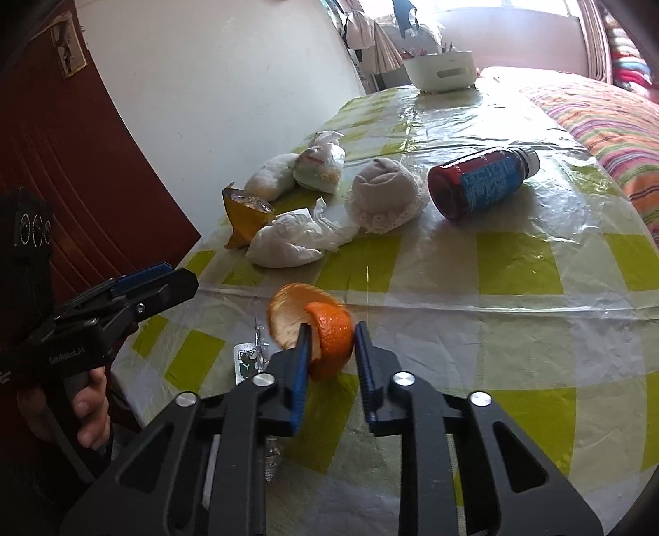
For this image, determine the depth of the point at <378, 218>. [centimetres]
about 19.5 cm
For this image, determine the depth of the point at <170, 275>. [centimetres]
about 12.4 cm
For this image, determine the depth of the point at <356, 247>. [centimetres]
about 20.1 cm
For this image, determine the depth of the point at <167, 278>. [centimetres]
about 12.2 cm
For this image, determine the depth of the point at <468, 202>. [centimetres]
about 15.1 cm
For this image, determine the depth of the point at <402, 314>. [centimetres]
about 14.2 cm
